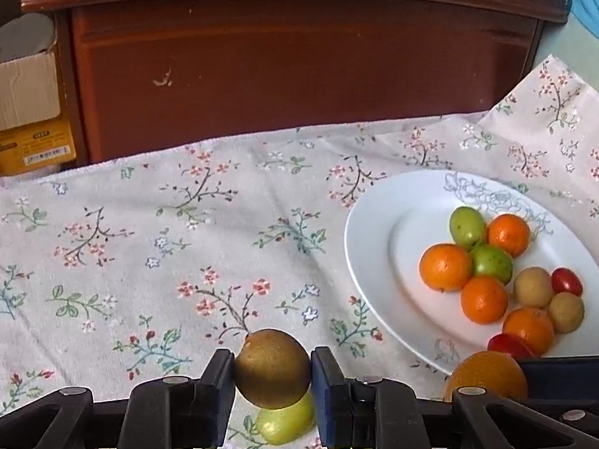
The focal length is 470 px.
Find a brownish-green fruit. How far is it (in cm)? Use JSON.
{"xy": [273, 364], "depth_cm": 13.9}
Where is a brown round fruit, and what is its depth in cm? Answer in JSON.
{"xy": [494, 373], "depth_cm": 16.3}
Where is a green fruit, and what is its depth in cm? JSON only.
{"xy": [280, 427], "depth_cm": 20.4}
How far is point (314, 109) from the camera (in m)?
0.390
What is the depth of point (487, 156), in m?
0.411
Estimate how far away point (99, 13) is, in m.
0.273
